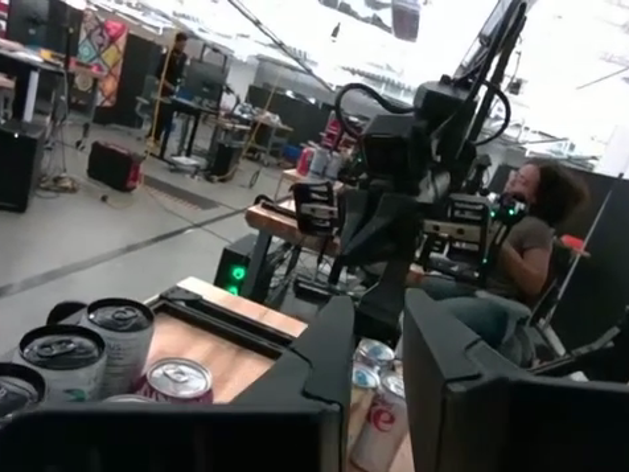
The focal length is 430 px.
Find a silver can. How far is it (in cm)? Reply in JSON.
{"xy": [120, 317], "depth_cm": 35.7}
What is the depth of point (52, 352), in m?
0.289
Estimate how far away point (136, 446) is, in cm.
3.6
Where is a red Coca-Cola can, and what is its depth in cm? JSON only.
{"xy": [385, 431], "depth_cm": 54.3}
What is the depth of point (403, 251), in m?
0.378
